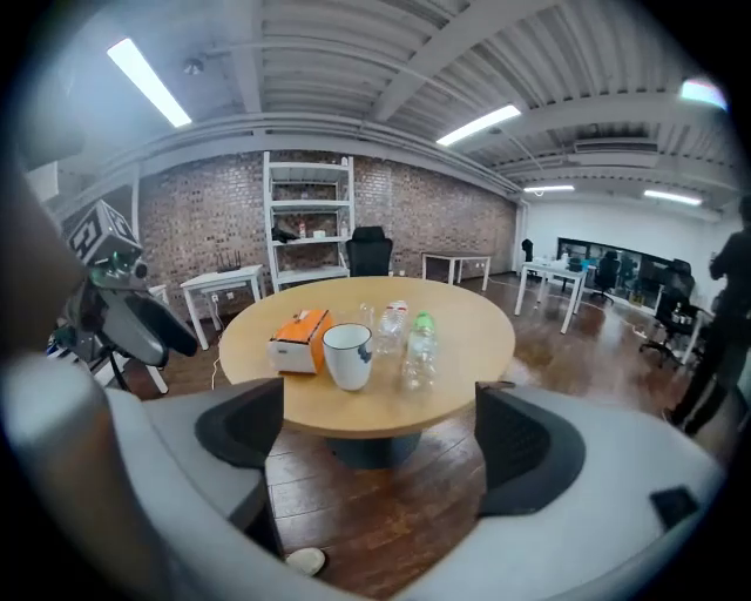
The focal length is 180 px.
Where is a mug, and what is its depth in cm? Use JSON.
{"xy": [349, 355], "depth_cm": 23.9}
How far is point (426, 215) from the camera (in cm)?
317.9
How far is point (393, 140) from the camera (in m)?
2.18
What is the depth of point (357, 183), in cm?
250.4
